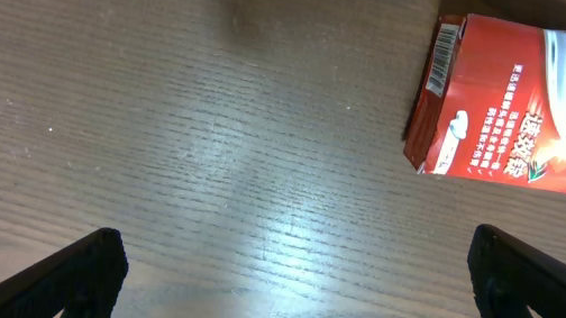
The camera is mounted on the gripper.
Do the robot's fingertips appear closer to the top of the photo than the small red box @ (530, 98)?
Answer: No.
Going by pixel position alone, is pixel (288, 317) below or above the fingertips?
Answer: In the image, pixel (288, 317) is below the fingertips.
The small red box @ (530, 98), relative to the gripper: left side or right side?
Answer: Right, I think.
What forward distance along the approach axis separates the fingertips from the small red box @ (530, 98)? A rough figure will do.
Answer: The small red box @ (530, 98): 7 cm.
